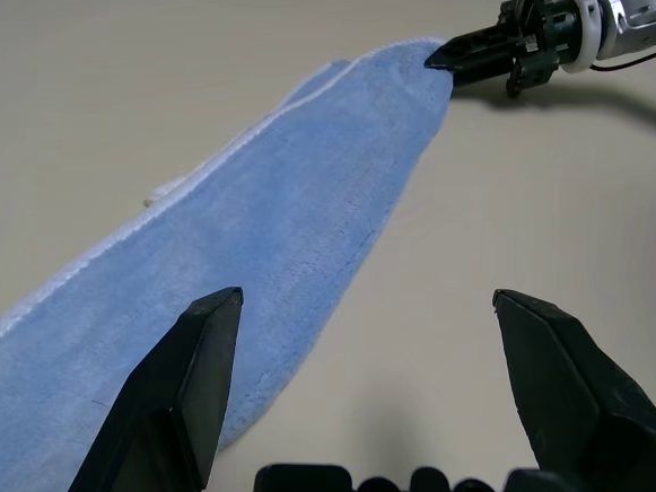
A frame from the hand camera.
the spot at (635, 18) depth (from camera) ... 29.7 centimetres
the spot at (583, 291) depth (from camera) ... 21.6 centimetres
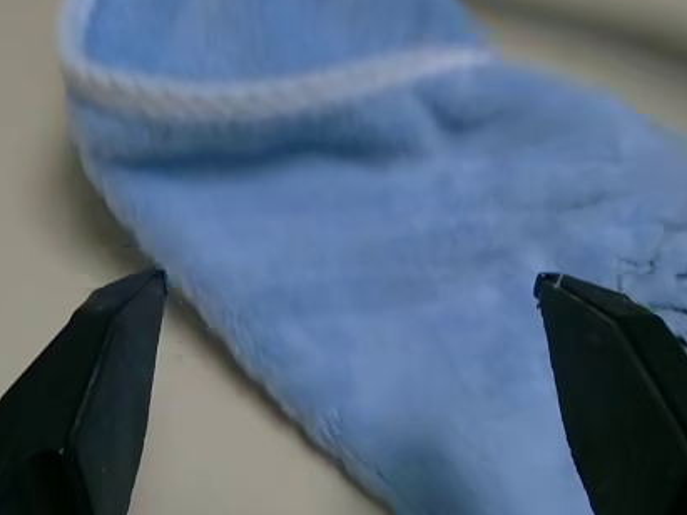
the spot at (562, 285) depth (from camera) ... 11.2 centimetres
the spot at (107, 383) depth (from camera) ... 8.6 centimetres
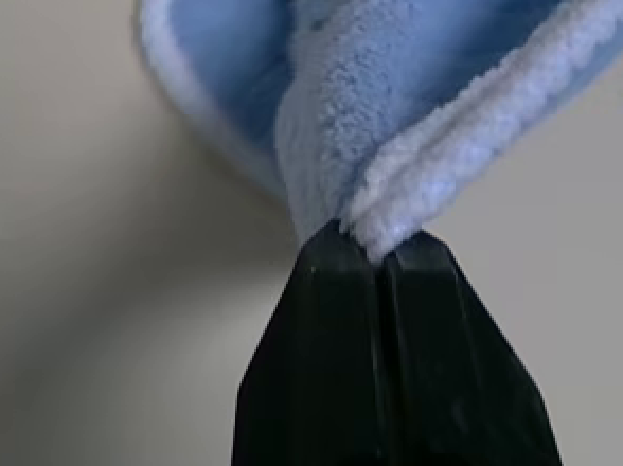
the spot at (94, 382) depth (from camera) ... 21.9 centimetres
the spot at (149, 229) depth (from camera) ... 23.2 centimetres
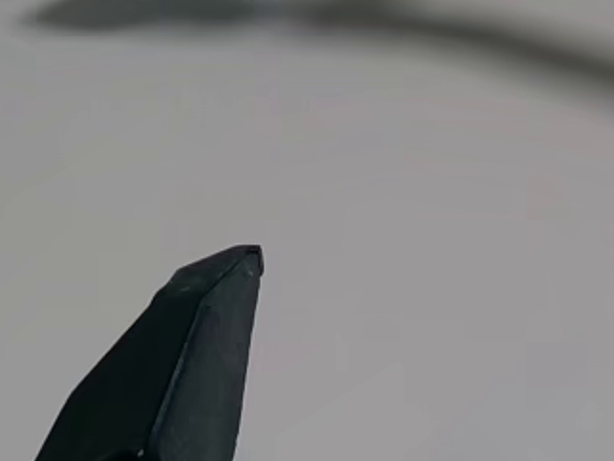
the spot at (113, 429) depth (from camera) ... 7.9 centimetres
the spot at (217, 278) depth (from camera) ... 10.4 centimetres
